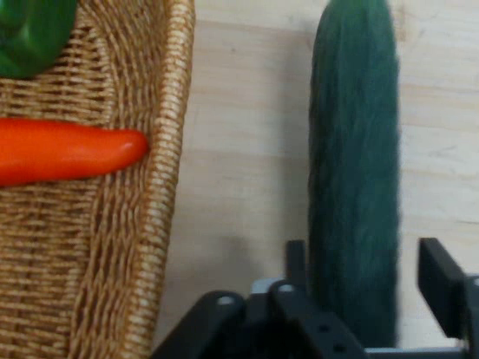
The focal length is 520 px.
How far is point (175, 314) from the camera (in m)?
0.240
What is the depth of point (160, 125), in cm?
18.2
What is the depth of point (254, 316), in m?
0.140
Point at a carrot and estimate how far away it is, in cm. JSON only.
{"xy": [39, 149], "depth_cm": 22.8}
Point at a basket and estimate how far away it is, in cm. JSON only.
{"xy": [83, 243], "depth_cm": 23.8}
